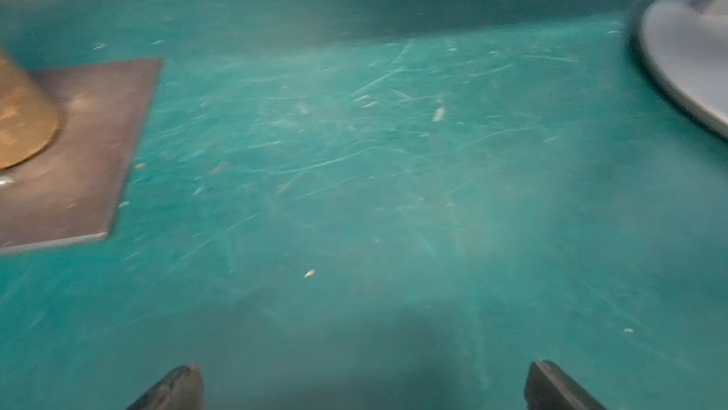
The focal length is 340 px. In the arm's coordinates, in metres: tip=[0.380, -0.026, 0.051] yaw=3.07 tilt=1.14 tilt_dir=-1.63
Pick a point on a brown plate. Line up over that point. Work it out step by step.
Brown plate: pixel (22, 190)
Going straight down, the gripper lands at: (369, 391)
Gap right in the image ~ -0.187 m
Gap up in the image ~ 0.088 m
Image right, in the arm's axes = (cos(yaw), sin(yaw)) = (cos(3.07), sin(3.07)) = (-0.997, 0.072)
Image up, in the arm's axes = (-sin(yaw), cos(yaw)) = (-0.072, -0.997)
Move = gap right * image right + gap up * image up = -0.187 * (-0.997, 0.072) + 0.088 * (-0.072, -0.997) = (0.180, -0.101) m
New position = tip + move = (0.380, -0.026) + (0.180, -0.101) = (0.560, -0.127) m
Length of the move = sqrt(0.180**2 + (-0.101)**2) = 0.206 m
Lined up already (within 0.02 m)? 0.206 >= 0.02, so no
